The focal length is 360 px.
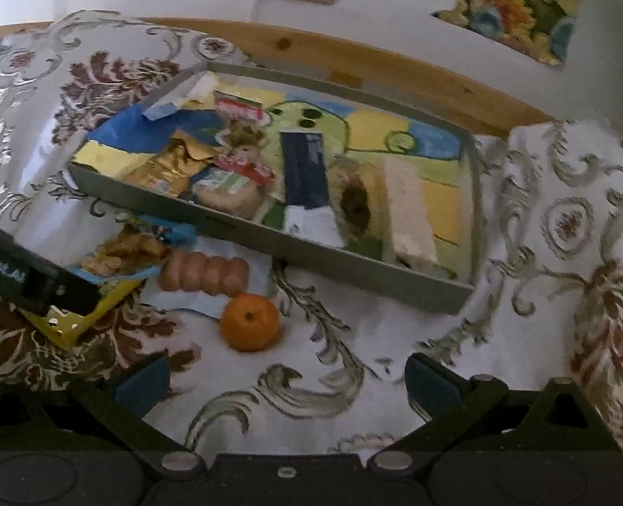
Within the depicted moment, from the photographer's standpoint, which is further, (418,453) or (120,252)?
(120,252)

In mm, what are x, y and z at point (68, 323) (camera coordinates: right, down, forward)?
(-149, 42, 185)

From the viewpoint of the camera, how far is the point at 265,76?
0.42m

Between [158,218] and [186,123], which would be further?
[186,123]

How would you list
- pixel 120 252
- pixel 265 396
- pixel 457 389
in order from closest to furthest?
1. pixel 457 389
2. pixel 265 396
3. pixel 120 252

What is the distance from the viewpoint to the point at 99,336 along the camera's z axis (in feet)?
0.64

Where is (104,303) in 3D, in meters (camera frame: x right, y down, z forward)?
(-0.135, 0.032, 0.208)

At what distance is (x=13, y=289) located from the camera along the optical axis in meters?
0.11

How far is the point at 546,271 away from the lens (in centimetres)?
27.3

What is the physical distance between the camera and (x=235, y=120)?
1.142 feet

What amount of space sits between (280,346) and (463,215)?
7.87 inches

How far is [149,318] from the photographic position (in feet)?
0.72

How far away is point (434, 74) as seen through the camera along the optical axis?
0.46 meters

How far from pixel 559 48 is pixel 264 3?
0.51 metres

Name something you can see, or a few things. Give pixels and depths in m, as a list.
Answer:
- yellow cracker pack [62,325]: 0.182 m
- orange [250,322]: 0.216 m
- grey tray [332,256]: 0.246 m
- blue-edged biscuit pack [127,250]: 0.233 m

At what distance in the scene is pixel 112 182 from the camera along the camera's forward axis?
0.865 ft

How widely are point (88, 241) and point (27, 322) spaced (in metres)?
0.09

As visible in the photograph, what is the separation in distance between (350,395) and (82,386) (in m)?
0.15
